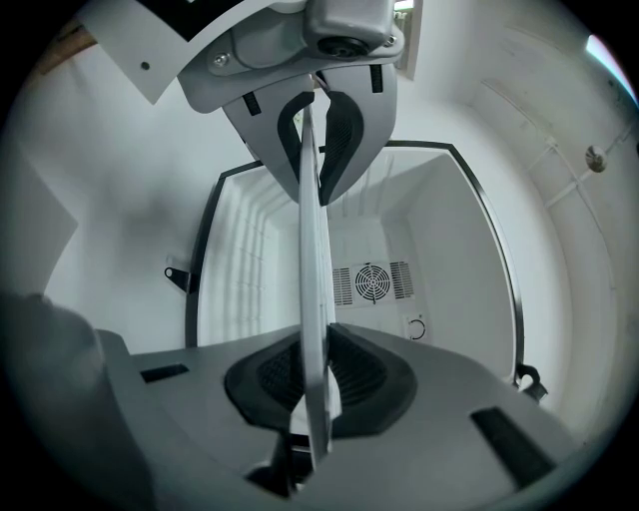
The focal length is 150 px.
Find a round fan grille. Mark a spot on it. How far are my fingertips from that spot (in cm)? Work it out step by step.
Where the fingertips would meet: pixel (313, 323), depth: about 10.7 cm
Round fan grille: pixel (371, 280), depth: about 36.1 cm
Ahead = object depth - fingertip depth = 36.1 - 10.7 = 25.4 cm
Right of the fingertips: about 12.8 cm
Down from the fingertips: about 1.7 cm
Distance = sqrt(ahead^2 + right^2 + down^2) = sqrt(25.4^2 + 12.8^2 + 1.7^2) = 28.5 cm
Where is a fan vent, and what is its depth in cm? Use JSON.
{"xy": [400, 271], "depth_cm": 35.8}
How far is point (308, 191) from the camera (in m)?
0.10
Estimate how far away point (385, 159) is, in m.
0.23
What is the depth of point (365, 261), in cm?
37.7
